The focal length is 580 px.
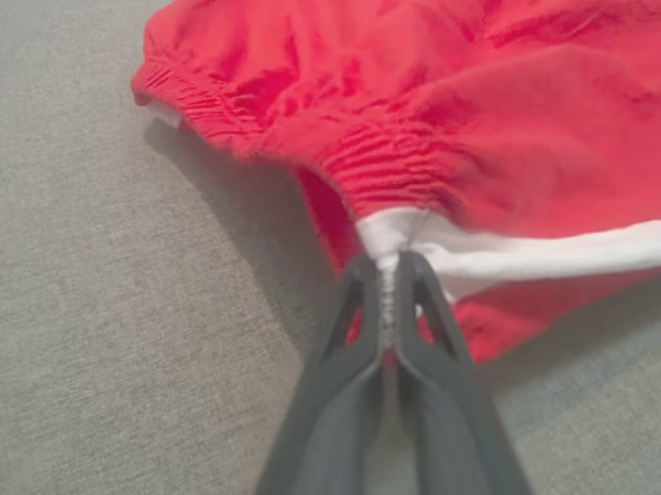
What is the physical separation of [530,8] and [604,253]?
0.16m

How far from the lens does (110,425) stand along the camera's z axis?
169 millimetres

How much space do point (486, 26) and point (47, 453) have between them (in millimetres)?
231

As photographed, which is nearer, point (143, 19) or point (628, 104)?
point (628, 104)

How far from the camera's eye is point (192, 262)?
0.660ft

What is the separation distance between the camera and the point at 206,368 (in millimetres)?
178

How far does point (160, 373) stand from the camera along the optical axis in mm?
177

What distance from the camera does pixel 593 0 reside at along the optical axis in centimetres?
27.1

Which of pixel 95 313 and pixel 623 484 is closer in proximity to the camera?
pixel 623 484

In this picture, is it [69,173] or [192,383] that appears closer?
[192,383]

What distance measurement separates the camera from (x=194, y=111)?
207 millimetres

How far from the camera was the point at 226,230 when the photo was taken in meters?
0.21

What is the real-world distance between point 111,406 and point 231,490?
0.138ft

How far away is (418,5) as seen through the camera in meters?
0.23

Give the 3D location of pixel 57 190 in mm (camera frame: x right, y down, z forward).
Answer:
(-99, -21, 224)

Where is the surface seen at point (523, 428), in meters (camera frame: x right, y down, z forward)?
(0.056, 0.053, 0.167)

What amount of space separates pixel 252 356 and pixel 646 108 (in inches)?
7.48

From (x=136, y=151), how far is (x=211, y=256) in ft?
0.21

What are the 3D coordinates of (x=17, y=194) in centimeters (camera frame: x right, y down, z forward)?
(-11.3, -2.0, 22.3)

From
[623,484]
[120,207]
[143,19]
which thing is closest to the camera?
[623,484]

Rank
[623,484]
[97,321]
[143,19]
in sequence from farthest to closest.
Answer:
[143,19] > [97,321] > [623,484]

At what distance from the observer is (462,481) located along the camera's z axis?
0.207 feet

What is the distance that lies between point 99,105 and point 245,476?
17.4cm
